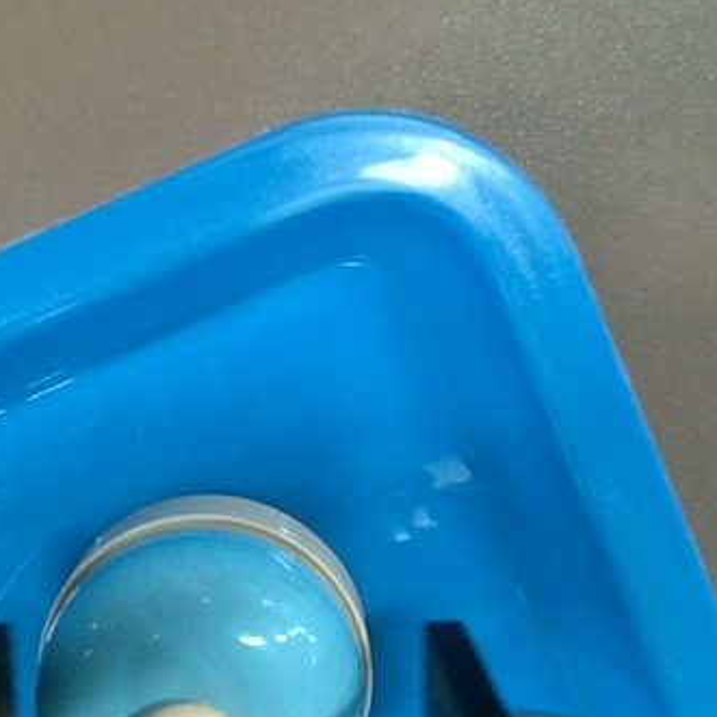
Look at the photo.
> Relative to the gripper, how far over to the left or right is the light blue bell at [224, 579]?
Right by 0.3 centimeters
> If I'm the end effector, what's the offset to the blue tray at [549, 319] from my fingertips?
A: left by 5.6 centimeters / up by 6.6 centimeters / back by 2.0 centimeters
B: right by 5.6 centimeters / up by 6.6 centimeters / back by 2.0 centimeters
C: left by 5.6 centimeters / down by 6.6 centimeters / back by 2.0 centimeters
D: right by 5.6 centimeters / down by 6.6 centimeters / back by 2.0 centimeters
B: right by 5.6 centimeters / up by 6.6 centimeters / back by 2.0 centimeters
